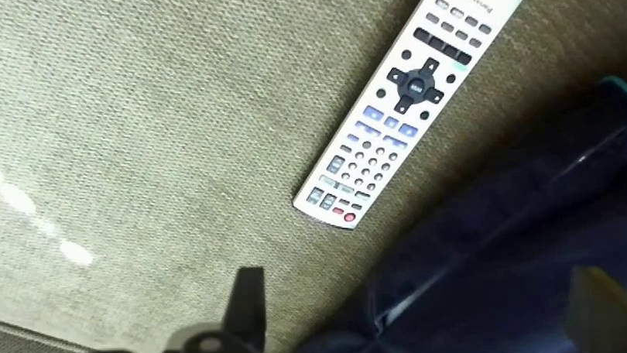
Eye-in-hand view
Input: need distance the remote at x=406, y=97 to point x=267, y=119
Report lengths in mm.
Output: 89 millimetres
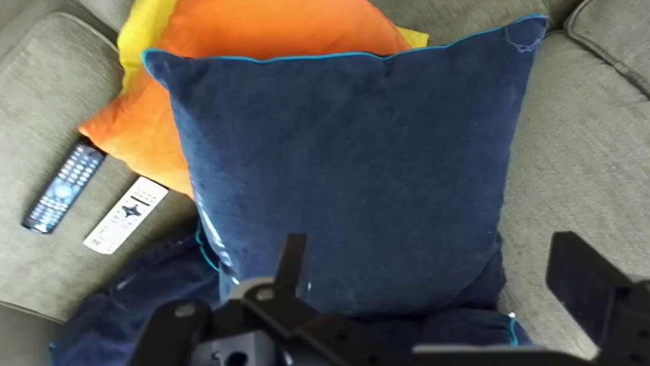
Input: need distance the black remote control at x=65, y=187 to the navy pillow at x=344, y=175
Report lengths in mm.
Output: 561 millimetres
